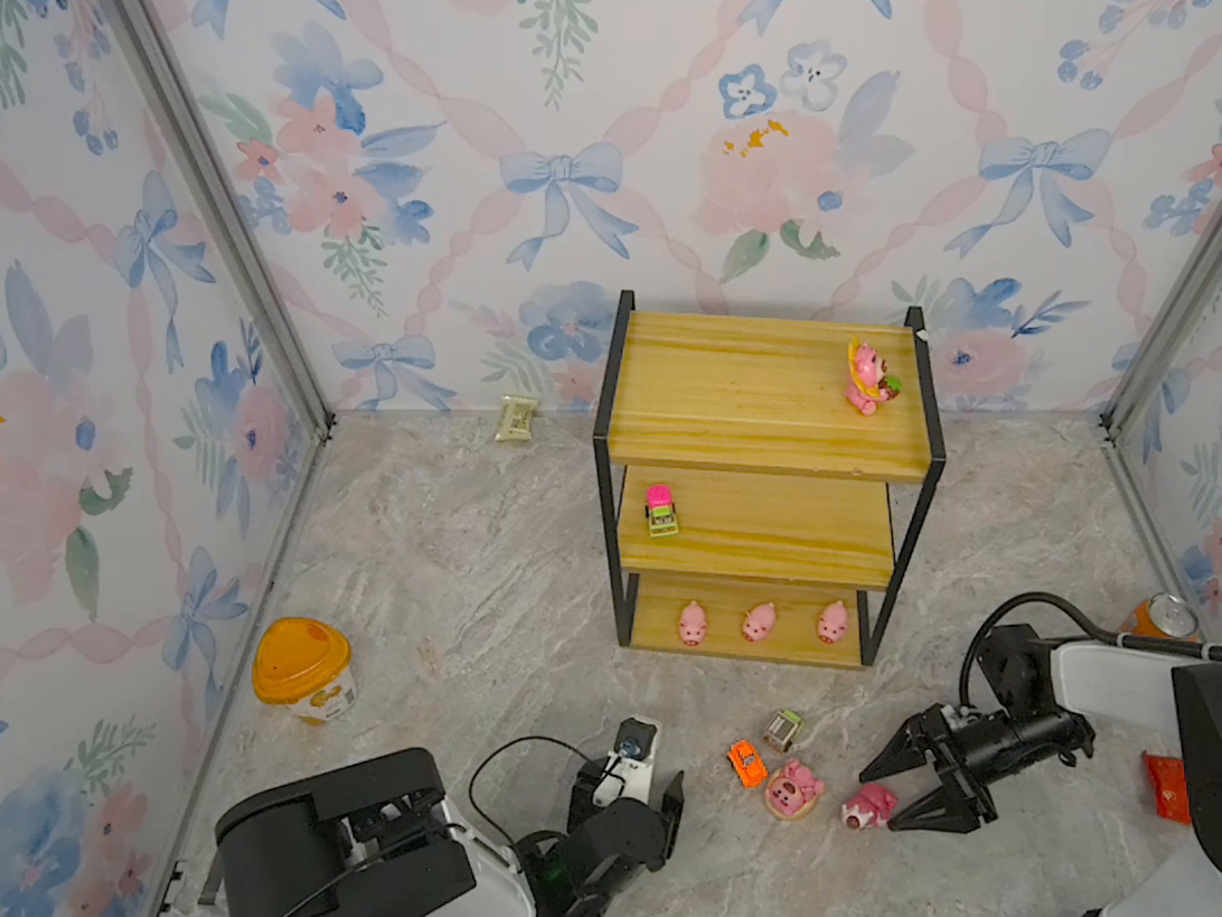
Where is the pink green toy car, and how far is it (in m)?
(661, 510), 0.860 m
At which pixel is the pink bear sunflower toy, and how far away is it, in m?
(870, 384), 0.724 m
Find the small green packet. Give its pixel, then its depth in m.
(516, 424), 1.200 m
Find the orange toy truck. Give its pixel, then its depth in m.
(751, 770), 0.881 m
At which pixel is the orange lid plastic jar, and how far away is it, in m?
(302, 665), 0.851 m
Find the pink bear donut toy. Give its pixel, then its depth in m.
(791, 792), 0.855 m
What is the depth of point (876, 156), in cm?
95.7
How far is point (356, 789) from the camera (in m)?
0.496
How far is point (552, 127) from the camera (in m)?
0.929
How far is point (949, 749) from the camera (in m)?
0.786
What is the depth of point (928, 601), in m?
1.035
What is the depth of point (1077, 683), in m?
0.680
